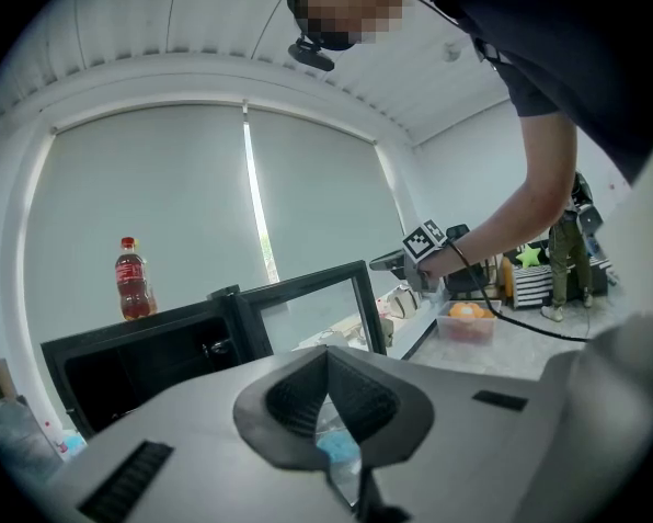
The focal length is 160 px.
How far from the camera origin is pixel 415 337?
4.739 feet

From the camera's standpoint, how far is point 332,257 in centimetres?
131.8

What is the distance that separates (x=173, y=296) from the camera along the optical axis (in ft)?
2.201

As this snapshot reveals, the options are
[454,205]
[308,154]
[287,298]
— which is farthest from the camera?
[454,205]

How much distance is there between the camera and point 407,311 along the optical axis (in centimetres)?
145.7

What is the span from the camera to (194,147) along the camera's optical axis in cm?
80.3

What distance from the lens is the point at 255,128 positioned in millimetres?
1078

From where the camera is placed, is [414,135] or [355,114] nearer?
[355,114]

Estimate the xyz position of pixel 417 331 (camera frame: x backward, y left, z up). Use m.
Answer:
(-1.477, -0.922, -0.702)

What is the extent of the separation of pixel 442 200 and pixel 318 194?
7.184 ft

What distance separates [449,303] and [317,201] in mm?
1819

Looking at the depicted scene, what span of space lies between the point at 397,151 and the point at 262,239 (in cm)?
219.9

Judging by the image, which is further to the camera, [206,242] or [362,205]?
[362,205]

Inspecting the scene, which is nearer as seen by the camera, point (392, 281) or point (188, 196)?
point (188, 196)

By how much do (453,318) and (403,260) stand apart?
5.055ft

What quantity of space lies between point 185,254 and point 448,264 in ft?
3.701

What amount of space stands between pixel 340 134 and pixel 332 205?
1.027m

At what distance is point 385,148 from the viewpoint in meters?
1.982

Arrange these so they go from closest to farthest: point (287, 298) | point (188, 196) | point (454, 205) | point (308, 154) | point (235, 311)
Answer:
point (235, 311), point (287, 298), point (188, 196), point (308, 154), point (454, 205)

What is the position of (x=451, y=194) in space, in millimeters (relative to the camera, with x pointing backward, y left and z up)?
(-2166, -1977, 1055)

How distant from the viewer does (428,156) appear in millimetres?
2276

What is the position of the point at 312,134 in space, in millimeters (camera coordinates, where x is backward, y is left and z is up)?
(-1410, 128, 1265)

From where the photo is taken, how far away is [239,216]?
3.100 ft
